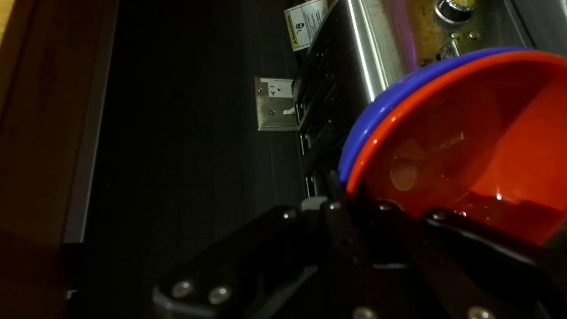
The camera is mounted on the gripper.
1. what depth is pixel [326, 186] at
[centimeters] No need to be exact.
15 cm
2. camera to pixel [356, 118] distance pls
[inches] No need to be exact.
13 in
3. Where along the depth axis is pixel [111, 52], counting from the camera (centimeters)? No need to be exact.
45 cm
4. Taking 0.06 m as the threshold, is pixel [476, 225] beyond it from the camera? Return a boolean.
true
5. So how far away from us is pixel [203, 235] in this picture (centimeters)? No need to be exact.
45 cm
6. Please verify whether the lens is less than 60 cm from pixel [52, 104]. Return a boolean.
true
